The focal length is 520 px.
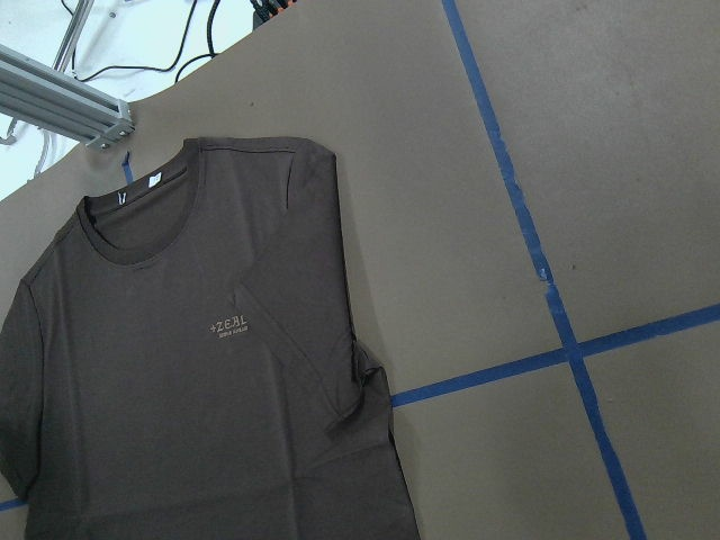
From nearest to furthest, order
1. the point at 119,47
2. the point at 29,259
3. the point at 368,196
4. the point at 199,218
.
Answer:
1. the point at 368,196
2. the point at 199,218
3. the point at 29,259
4. the point at 119,47

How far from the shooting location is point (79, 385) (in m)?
0.600

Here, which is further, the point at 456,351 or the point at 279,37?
the point at 279,37

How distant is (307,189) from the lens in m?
0.488

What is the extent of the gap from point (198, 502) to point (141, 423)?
108 millimetres

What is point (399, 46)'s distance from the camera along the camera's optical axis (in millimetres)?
465

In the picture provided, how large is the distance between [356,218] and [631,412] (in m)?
0.260

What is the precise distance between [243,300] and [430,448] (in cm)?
22.5

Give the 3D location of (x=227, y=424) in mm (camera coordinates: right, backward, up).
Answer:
(-128, -497, -149)

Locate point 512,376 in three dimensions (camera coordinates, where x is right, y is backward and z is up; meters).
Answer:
(0.112, -0.386, -0.080)

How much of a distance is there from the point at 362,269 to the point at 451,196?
0.098m

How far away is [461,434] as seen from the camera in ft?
1.304

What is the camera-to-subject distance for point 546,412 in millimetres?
372

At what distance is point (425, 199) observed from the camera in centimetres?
43.5

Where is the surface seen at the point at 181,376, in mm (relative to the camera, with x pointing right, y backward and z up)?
(-183, -531, -110)

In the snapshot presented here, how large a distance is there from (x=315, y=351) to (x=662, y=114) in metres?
0.326

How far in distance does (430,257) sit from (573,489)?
19.8cm

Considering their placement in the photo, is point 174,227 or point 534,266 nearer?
point 534,266

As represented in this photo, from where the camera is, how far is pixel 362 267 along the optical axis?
1.491 feet

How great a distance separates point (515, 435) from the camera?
379mm

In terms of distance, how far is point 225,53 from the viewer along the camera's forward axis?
563 millimetres

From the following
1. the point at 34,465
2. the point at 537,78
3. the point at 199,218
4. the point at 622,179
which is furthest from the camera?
the point at 34,465

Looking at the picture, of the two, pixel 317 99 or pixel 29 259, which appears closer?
pixel 317 99
